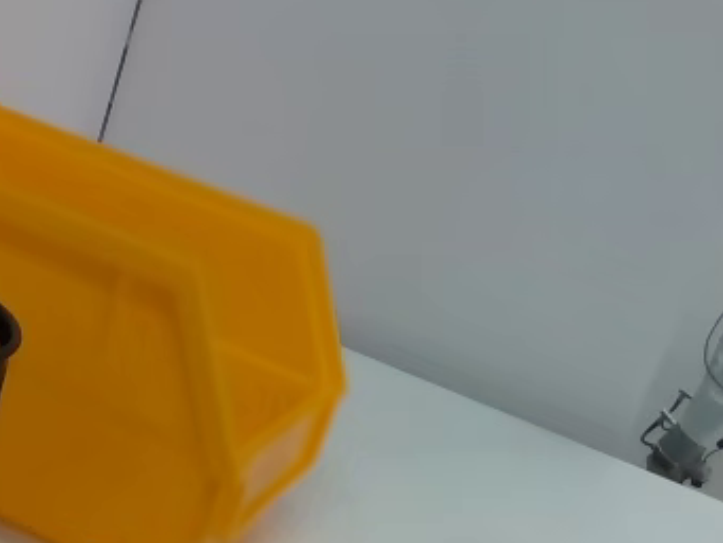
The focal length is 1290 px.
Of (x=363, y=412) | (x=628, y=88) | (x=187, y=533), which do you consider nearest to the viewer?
(x=187, y=533)

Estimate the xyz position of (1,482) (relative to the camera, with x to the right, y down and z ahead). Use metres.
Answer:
(-0.126, 0.074, 0.441)

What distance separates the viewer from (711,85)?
0.794 m

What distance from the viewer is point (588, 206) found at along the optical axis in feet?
2.686

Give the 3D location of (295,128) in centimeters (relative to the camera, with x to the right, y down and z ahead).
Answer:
(-4.3, -9.3, 84.8)

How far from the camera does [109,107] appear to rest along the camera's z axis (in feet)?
2.875

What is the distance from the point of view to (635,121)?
80.5 cm

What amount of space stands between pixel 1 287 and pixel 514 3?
468mm

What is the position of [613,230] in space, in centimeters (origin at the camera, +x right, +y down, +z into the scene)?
(15.3, -2.5, 81.8)

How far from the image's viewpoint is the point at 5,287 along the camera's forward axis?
0.424m

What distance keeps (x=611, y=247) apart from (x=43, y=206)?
1.582 ft

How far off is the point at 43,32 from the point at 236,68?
0.478ft

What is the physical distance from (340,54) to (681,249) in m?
0.242

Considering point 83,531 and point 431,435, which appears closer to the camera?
point 83,531

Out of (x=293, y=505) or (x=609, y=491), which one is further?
(x=609, y=491)

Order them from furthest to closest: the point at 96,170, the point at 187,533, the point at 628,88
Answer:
the point at 628,88 → the point at 96,170 → the point at 187,533

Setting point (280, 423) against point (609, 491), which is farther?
point (609, 491)

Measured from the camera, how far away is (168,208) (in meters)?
0.535

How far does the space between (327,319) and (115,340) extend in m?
0.134

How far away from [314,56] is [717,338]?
49.20 inches

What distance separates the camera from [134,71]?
866mm

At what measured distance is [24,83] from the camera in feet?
2.450

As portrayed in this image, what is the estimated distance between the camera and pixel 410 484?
63.1cm
